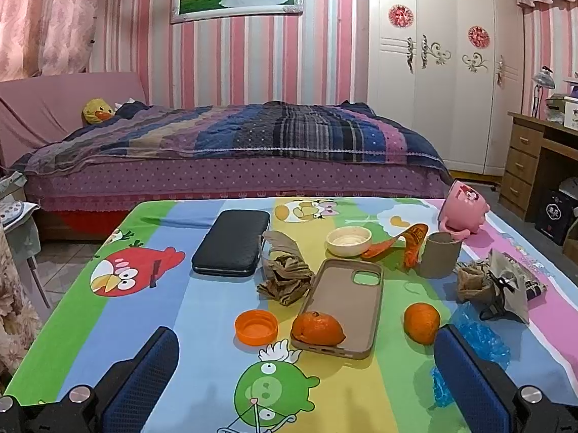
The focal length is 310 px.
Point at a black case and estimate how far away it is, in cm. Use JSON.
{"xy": [229, 247], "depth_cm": 39.5}
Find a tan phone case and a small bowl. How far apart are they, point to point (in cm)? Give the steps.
Tan phone case: at (336, 295), depth ≈ 33.5 cm
Small bowl: at (257, 327), depth ≈ 28.6 cm
Offset across the image ≈ 8.2 cm
Depth offset = 33.5 - 28.6 = 4.9 cm
Distance = sqrt(offset across the image^2 + depth offset^2) = sqrt(8.2^2 + 4.9^2) = 9.6 cm
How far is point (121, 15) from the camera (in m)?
2.094
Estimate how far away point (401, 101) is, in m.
2.310
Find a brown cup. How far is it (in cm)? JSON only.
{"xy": [440, 254], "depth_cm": 34.7}
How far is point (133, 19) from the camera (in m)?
2.314
